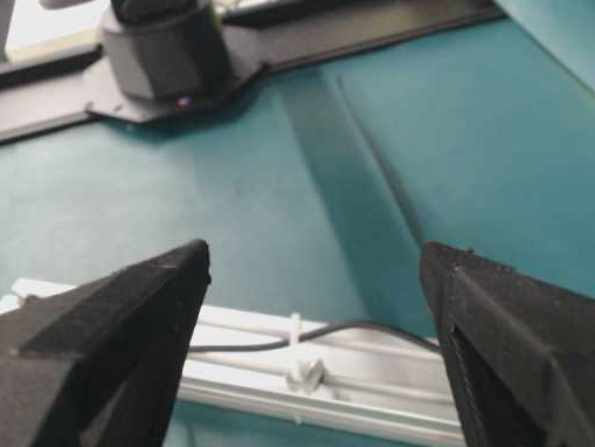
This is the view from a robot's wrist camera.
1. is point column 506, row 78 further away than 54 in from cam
nope
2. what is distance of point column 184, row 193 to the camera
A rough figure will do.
68 cm
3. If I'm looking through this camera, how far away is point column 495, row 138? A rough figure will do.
67 cm
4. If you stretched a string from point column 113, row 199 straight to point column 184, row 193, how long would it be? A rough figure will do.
6 cm
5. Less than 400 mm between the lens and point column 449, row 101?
nope
